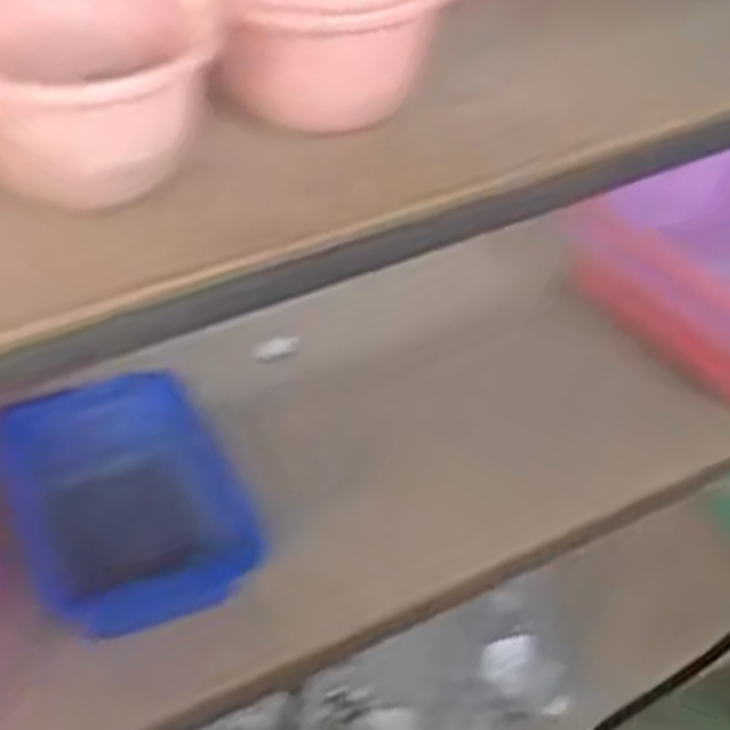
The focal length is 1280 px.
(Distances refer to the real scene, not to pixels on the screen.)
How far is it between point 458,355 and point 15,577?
19.79 inches

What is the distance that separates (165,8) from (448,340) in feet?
1.812

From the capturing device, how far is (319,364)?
1208mm

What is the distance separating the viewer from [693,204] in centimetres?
128.3

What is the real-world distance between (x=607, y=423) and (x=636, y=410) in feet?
0.094

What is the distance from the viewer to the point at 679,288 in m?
1.138

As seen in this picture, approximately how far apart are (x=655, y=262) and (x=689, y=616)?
0.572 meters

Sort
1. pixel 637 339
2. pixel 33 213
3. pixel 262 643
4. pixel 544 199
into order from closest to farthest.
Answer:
pixel 33 213 < pixel 544 199 < pixel 262 643 < pixel 637 339

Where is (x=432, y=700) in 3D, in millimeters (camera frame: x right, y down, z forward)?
(68, 344, 1316)

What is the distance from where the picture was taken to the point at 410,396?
3.959 ft

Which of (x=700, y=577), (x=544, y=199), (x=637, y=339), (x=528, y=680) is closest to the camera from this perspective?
(x=544, y=199)

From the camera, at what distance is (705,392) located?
119.6 cm

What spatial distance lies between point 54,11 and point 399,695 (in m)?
0.820

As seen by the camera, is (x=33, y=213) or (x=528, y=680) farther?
(x=528, y=680)

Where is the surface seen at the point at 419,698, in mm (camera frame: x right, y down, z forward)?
(55, 340, 1309)

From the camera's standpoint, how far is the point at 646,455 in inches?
47.33

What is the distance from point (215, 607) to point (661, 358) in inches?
19.83

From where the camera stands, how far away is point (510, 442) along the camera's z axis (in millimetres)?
1213

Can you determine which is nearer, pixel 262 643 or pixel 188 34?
pixel 188 34

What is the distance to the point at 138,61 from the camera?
0.725 meters

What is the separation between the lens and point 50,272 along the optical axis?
2.272 ft

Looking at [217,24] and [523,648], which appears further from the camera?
[523,648]

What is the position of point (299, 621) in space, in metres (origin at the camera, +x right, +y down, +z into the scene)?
(-0.049, 0.191, 0.952)
